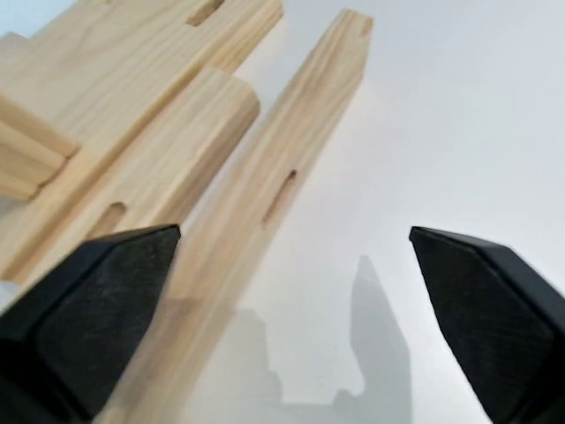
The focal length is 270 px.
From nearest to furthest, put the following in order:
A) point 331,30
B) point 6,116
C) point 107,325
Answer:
point 107,325
point 6,116
point 331,30

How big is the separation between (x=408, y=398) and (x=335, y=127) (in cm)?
13.3

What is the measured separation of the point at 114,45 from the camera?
0.170m

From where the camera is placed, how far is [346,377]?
0.103 m

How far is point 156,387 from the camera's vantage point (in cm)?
9.4

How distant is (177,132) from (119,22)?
118 mm

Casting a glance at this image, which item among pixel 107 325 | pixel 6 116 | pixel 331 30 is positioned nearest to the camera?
pixel 107 325

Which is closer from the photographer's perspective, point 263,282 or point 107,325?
point 107,325

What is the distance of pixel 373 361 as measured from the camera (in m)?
0.105

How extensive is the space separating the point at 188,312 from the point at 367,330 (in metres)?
0.071

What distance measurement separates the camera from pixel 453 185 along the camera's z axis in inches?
5.16

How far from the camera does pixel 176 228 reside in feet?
0.295

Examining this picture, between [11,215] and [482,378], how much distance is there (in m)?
0.188

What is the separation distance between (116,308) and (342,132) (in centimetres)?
13.4

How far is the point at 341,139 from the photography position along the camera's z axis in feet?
0.492

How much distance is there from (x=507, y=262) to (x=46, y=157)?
0.565 ft

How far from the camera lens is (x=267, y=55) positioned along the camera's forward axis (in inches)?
7.45

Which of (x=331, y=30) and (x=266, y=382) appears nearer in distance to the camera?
(x=266, y=382)

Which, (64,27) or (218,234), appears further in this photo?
(64,27)

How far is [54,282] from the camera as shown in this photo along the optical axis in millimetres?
55

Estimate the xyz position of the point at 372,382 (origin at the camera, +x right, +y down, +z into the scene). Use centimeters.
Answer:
(3.2, 6.0, 10.2)

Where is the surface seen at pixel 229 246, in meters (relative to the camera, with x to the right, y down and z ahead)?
(-0.023, 0.009, 0.107)

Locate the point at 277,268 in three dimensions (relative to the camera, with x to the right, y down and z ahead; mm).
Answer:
(-5, 21, 123)
